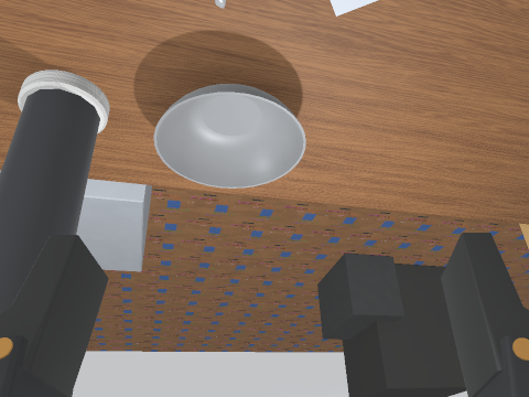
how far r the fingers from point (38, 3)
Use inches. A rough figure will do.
16 inches
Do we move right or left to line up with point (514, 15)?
right
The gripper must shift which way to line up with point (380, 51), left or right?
right
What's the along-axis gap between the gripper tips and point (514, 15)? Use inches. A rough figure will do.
14 inches
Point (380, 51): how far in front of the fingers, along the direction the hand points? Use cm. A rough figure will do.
36 centimeters
